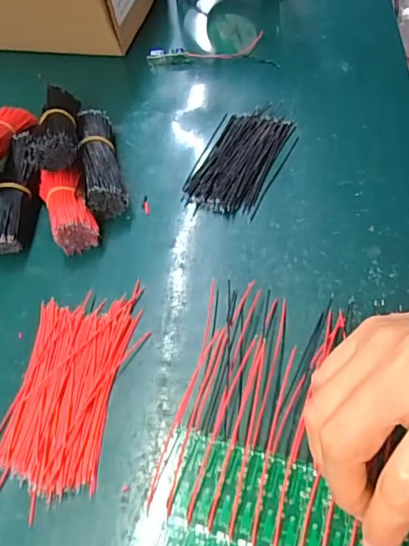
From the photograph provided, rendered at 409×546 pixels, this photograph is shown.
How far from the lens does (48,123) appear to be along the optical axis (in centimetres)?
41.6

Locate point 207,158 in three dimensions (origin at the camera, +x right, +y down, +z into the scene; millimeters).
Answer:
(2, -93, 418)

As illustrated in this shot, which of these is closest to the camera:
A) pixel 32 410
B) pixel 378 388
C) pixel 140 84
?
pixel 378 388

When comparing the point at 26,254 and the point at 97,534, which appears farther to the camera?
the point at 26,254

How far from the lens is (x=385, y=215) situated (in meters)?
0.368

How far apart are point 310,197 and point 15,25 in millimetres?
351

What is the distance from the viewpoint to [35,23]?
500mm

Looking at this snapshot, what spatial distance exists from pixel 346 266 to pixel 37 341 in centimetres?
20.7

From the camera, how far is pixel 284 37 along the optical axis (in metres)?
0.497

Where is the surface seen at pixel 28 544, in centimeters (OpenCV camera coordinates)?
(-8.8, 13.4, 30.0)

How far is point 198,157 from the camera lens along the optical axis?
422mm

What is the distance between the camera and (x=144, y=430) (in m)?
0.320

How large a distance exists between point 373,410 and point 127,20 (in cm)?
45.4

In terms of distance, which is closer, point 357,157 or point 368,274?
point 368,274

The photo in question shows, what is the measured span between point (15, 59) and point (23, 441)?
1.356 ft

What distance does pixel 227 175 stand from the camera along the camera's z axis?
403 mm

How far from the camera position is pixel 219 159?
41.1 cm

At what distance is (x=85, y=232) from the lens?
0.382 m

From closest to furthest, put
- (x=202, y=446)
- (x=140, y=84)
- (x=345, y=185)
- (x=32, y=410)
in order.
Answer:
1. (x=202, y=446)
2. (x=32, y=410)
3. (x=345, y=185)
4. (x=140, y=84)

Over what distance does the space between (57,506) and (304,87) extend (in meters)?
0.366

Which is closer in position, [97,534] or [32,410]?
[97,534]

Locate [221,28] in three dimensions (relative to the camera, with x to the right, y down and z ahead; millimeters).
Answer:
(19, -291, 589)

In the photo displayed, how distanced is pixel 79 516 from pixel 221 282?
0.152m
